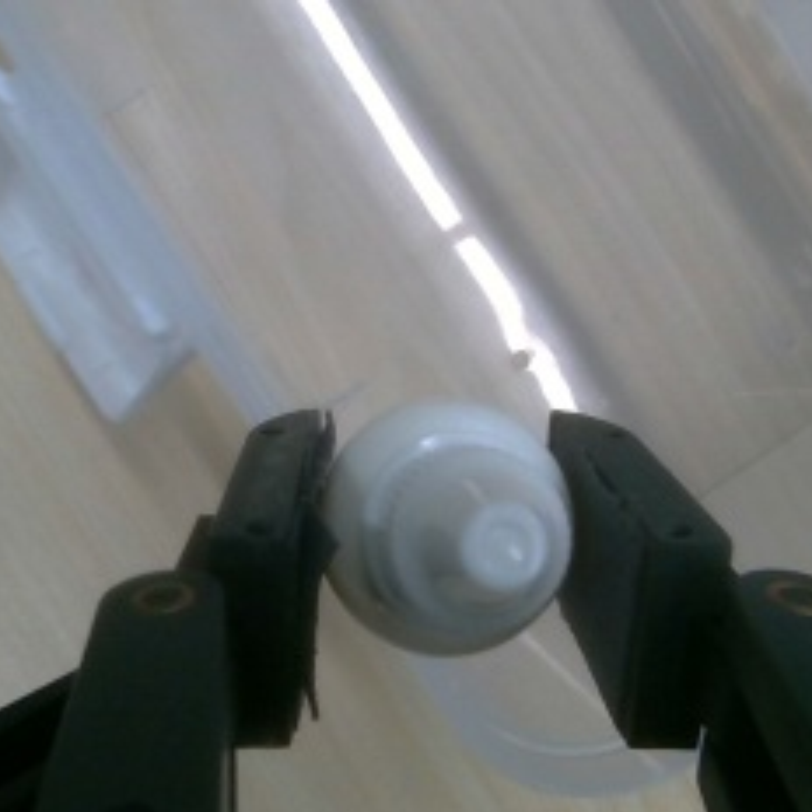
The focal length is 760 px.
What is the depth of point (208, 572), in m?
0.075
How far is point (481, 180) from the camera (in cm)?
25.1
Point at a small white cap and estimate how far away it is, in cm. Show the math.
Pixel: (442, 505)
Endpoints: (448, 404), (448, 652)
Apparent span = 652 − 404 = 248 px
Actual span ≈ 2.7 cm
Distance = focal length × actual span / apparent span = 760 × 2.7 / 248 = 8.3 cm
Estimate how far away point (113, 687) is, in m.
0.059
